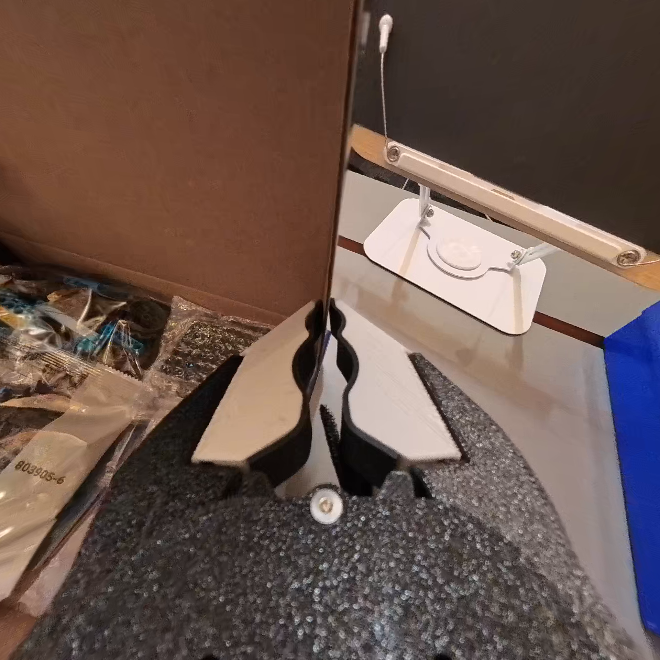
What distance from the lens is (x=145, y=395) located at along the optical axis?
0.726ft

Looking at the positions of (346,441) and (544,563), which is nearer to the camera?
(544,563)

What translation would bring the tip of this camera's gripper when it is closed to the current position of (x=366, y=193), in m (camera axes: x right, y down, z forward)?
(0.058, -0.200, 0.283)

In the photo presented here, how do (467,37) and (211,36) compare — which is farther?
(467,37)

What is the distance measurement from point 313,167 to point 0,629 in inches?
12.18

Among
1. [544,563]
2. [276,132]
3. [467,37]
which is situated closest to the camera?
[544,563]

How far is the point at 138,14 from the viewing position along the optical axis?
0.084 metres

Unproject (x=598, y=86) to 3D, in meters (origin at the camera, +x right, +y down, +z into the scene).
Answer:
(0.172, -0.156, 0.178)

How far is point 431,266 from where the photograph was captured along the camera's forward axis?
36.3 cm

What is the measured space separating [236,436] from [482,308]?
34.1 cm

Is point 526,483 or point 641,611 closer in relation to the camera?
point 526,483

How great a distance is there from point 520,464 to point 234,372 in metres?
0.079

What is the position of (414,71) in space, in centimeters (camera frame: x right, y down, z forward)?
(6.6, -20.3, 21.8)

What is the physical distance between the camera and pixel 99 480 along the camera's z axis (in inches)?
7.86

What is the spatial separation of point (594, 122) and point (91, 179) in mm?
315

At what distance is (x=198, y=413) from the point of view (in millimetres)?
74

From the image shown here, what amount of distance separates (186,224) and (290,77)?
10.8cm

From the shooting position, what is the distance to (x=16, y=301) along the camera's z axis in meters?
0.226

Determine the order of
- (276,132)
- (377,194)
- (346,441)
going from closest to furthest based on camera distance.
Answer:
1. (346,441)
2. (276,132)
3. (377,194)

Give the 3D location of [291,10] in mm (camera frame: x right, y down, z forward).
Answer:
(-10, -85, 74)

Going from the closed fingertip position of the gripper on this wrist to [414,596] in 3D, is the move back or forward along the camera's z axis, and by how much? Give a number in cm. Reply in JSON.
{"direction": "back", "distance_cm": 11.1}

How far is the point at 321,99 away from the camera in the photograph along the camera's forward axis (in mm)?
90

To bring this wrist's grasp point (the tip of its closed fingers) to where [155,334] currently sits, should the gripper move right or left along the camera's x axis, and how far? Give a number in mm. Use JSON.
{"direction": "left", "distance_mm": 154}

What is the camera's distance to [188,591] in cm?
4.2

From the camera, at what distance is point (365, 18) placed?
2.92 inches

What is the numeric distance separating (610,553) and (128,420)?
39.3 cm

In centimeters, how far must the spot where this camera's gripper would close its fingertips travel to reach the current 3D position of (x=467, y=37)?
22.0
